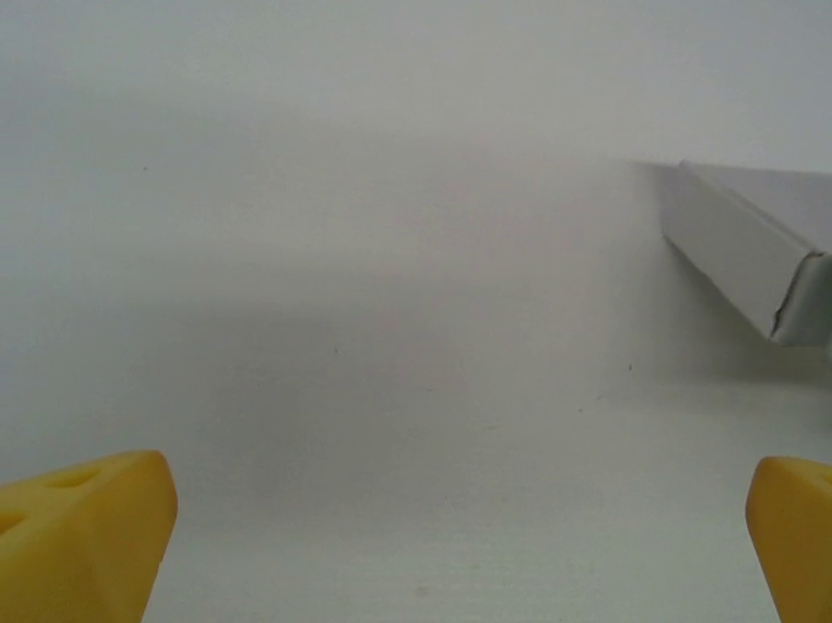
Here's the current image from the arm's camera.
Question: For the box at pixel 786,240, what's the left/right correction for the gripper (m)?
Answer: 0.113 m to the right

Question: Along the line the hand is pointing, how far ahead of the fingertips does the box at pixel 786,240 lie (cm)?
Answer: approx. 12.3 cm

